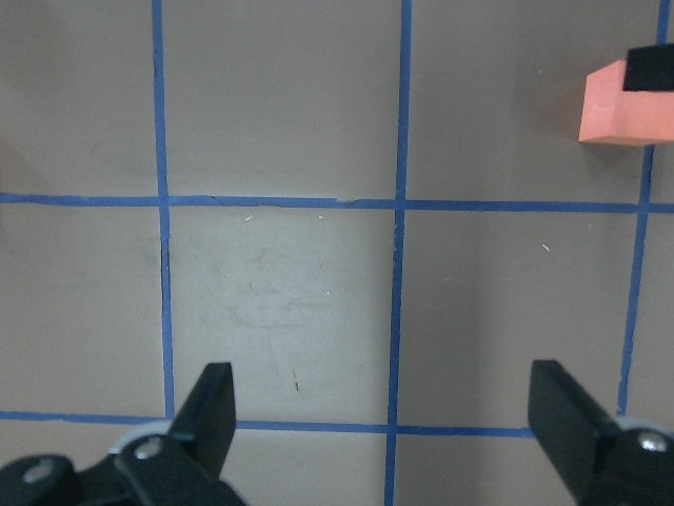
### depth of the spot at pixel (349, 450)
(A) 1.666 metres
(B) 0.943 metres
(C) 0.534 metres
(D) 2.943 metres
(C)

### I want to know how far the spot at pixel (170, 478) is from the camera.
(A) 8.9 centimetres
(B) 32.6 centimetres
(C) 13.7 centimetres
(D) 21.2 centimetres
(A)

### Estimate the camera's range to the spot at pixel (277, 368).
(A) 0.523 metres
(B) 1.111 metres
(A)

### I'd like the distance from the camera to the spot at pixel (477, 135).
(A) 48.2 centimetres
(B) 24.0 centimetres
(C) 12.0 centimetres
(A)

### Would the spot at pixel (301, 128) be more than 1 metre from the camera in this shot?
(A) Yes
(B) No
(B)

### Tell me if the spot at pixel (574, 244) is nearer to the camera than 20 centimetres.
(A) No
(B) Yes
(A)

